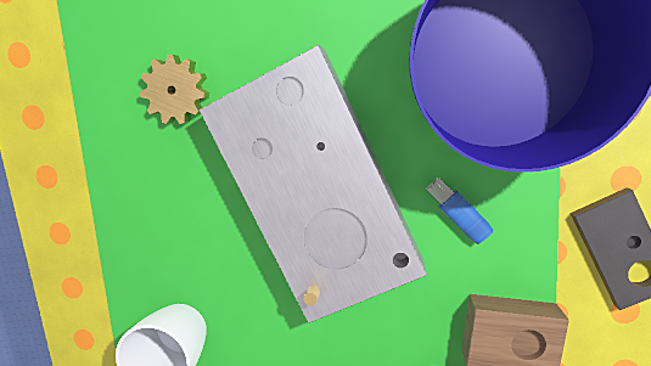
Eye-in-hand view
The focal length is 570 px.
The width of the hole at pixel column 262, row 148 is 1.4 centimetres.
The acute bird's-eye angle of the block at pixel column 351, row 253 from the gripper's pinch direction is 63 deg.
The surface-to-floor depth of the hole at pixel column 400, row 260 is 2.0 centimetres.
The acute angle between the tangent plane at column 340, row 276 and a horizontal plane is 0 deg.
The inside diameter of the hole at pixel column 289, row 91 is 1.8 centimetres.
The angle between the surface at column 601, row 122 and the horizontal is 88 deg.
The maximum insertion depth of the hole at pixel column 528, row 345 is 0.7 centimetres.
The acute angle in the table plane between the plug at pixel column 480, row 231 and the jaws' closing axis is 44 deg.
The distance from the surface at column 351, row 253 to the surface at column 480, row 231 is 9.0 centimetres.
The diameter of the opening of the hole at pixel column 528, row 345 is 2.2 centimetres.
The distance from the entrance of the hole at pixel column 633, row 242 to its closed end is 0.6 centimetres.
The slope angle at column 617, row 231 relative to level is 0 deg.
